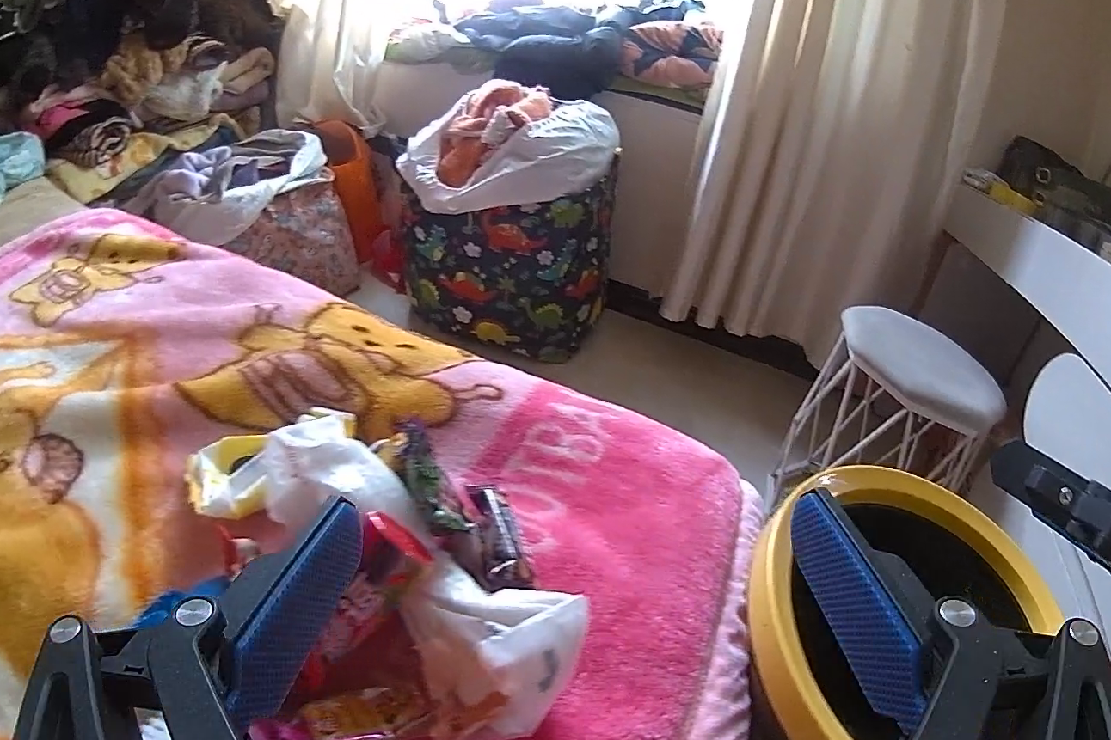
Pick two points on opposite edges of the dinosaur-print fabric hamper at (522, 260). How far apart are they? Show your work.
Physical size ≈ 50.4 cm
Endpoints: (404, 263), (607, 259)
Size in pixels = √((607 - 404)² + (263 - 259)²) = 203 px
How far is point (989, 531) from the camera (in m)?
0.296
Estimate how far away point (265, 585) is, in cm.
7.5
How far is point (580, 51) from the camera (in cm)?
122.8
